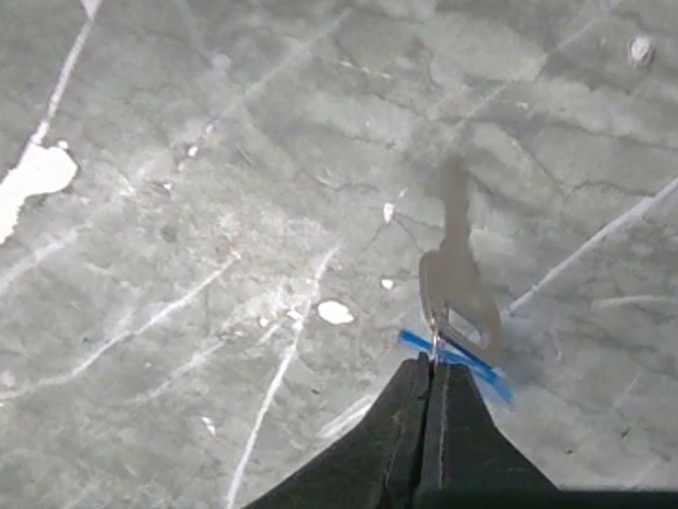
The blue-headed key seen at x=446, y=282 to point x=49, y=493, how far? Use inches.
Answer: 4.9 in
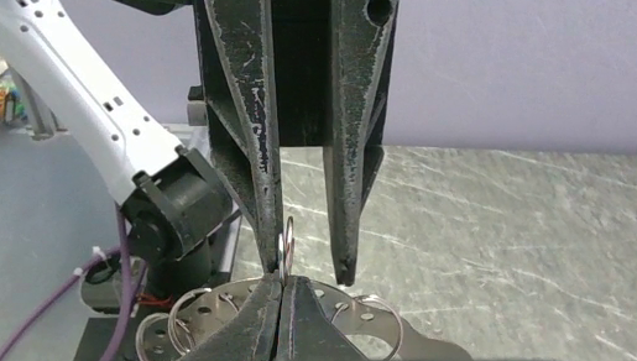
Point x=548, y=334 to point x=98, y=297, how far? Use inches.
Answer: 17.5 in
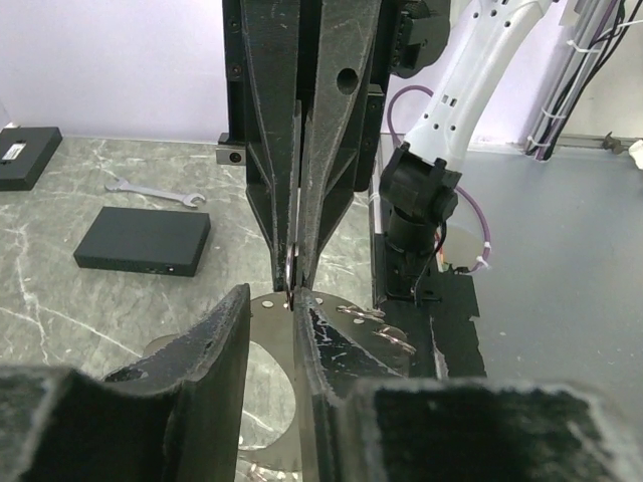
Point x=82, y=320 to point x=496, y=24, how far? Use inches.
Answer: 22.0 in
